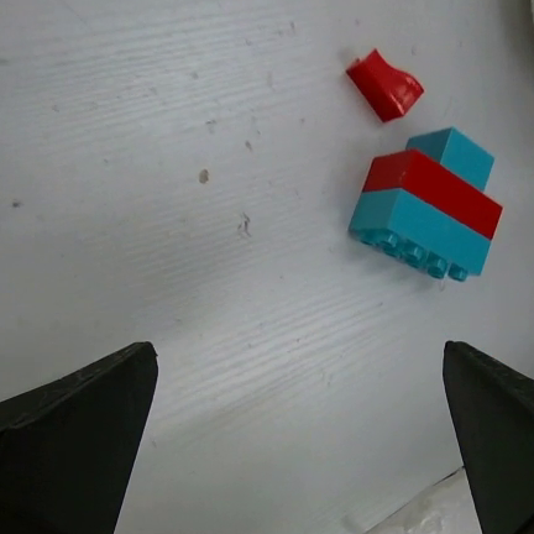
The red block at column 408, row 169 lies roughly 11.0 cm from the fingertips.
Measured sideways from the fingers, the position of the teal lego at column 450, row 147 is 6.9 cm to the right.
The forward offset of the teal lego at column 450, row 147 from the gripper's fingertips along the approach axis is 11.4 cm.
